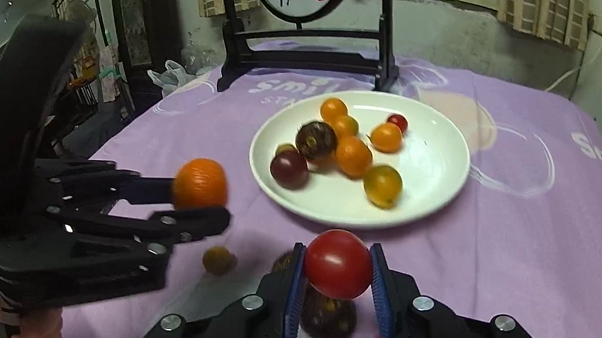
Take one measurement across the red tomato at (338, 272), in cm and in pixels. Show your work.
True span ~ 2.9 cm
Endpoints: (338, 229), (338, 299)
Span in the image = 299 - 229 = 70 px
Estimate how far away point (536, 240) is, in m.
0.225
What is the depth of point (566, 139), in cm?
33.0
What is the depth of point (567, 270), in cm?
19.3
